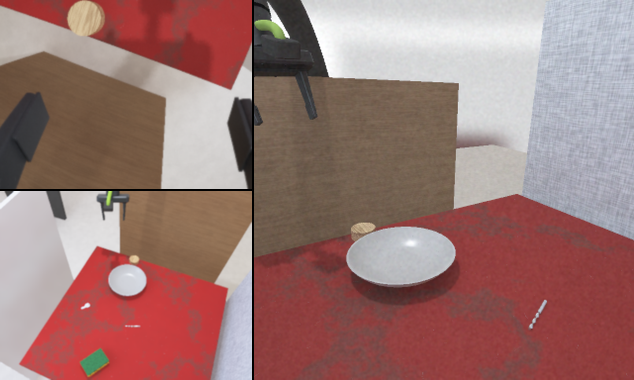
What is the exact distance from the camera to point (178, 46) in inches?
12.66

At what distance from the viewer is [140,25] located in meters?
0.321

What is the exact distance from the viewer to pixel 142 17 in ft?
1.042

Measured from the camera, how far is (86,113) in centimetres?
83.9

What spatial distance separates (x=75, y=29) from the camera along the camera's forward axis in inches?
12.58

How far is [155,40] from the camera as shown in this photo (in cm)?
32.5

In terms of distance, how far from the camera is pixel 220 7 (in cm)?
29.3

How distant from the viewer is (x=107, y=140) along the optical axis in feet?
2.394

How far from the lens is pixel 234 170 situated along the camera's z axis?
4.415 feet
